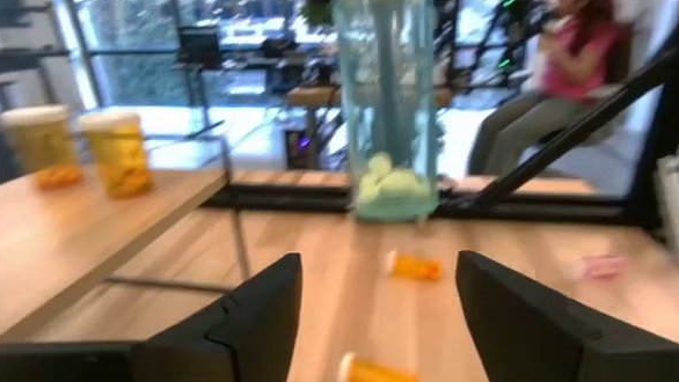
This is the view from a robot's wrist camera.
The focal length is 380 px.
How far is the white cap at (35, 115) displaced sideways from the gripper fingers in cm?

26.9 left

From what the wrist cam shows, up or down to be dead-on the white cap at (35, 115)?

up

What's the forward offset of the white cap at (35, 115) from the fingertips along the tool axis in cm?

21.8

